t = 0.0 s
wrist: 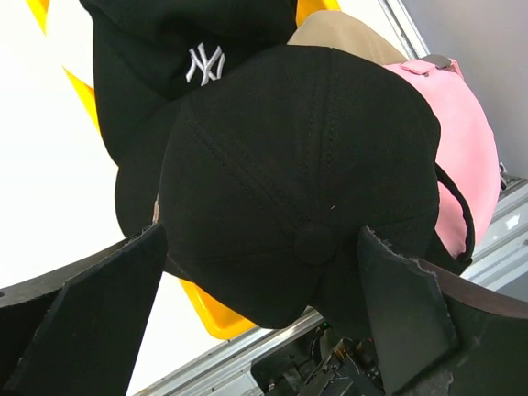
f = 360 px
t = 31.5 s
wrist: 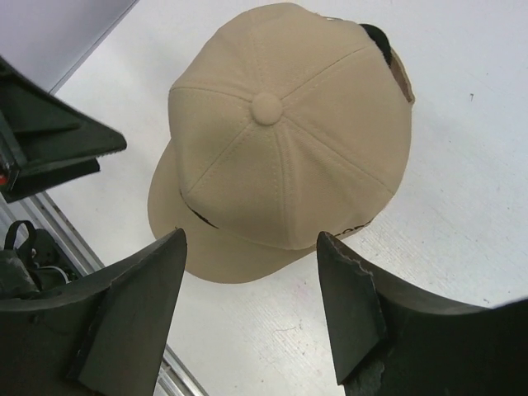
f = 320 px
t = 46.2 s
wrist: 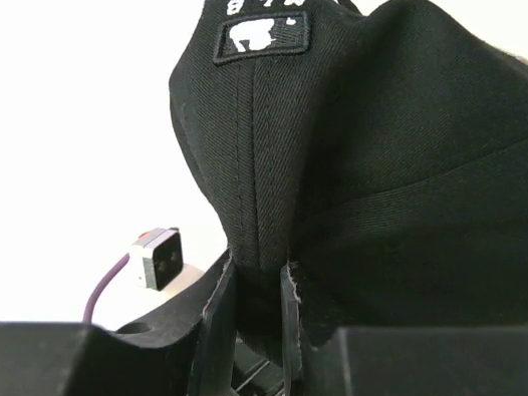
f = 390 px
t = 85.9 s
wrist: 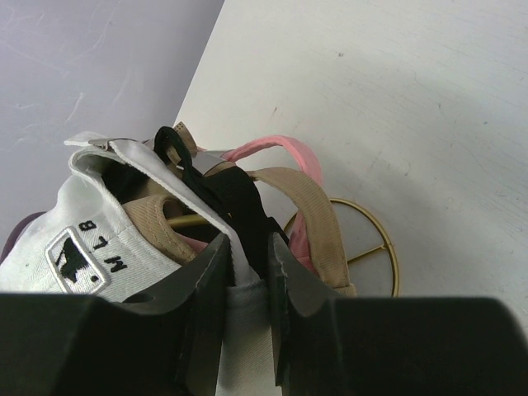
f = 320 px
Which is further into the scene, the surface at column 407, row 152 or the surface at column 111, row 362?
the surface at column 407, row 152

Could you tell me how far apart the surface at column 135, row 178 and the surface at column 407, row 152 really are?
about 221 mm

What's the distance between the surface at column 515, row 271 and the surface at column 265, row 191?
about 255 mm

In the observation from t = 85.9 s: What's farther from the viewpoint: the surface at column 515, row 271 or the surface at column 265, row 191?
the surface at column 265, row 191

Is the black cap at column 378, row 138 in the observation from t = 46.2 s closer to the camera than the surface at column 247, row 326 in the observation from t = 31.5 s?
yes

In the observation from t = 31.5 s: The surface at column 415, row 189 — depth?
about 418 mm

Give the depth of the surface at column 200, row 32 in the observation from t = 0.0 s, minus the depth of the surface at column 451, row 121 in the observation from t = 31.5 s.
-161 mm

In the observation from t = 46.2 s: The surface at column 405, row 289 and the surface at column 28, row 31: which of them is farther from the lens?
the surface at column 28, row 31

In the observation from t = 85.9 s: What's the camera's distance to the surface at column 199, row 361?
about 85 mm

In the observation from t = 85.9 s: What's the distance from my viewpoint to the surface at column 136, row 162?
about 147 mm

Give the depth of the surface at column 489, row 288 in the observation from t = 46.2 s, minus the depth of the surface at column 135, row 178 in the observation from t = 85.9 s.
-24 mm

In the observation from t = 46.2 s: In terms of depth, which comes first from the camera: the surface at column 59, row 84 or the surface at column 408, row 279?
the surface at column 408, row 279

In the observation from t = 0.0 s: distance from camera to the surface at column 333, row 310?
about 157 mm

